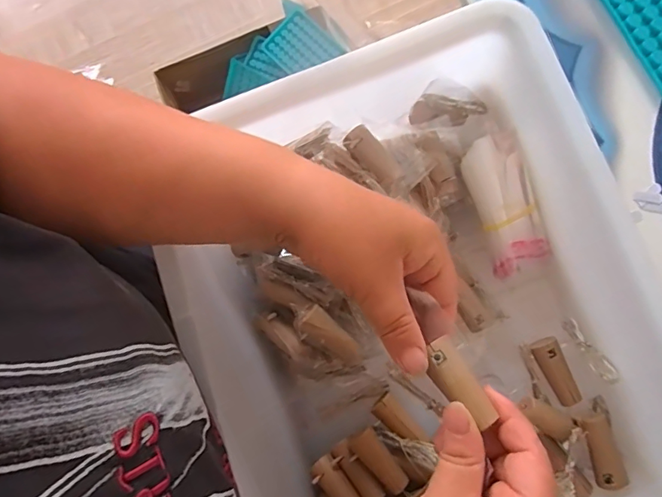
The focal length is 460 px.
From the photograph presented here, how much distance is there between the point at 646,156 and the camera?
331 millimetres

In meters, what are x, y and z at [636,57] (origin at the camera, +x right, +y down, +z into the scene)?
(0.239, -0.150, 0.340)

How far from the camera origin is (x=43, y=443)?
0.605 ft

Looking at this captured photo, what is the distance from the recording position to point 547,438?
1.135 ft

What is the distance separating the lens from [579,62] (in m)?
0.34

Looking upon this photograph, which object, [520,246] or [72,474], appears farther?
[520,246]

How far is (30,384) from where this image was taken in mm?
184

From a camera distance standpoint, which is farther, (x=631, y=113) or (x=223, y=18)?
(x=223, y=18)

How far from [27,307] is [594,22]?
1.367 ft

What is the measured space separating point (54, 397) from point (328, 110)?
235 mm

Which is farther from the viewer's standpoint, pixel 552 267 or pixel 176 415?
pixel 552 267

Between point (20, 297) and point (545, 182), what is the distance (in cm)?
33.4

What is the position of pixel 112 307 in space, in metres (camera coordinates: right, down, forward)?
(-0.102, 0.027, 0.226)

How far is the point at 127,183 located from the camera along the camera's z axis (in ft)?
0.81

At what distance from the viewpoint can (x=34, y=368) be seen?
18.8 centimetres

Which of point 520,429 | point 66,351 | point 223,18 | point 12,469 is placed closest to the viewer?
point 12,469

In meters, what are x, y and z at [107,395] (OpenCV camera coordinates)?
(-0.094, 0.062, 0.206)

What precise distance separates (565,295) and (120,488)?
0.32m

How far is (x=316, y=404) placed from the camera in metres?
0.39

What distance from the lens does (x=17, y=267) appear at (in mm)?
203

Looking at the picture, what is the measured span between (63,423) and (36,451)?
0.45 inches

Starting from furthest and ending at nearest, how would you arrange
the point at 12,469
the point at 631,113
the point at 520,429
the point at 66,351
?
the point at 631,113 → the point at 520,429 → the point at 66,351 → the point at 12,469

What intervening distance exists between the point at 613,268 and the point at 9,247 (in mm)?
369
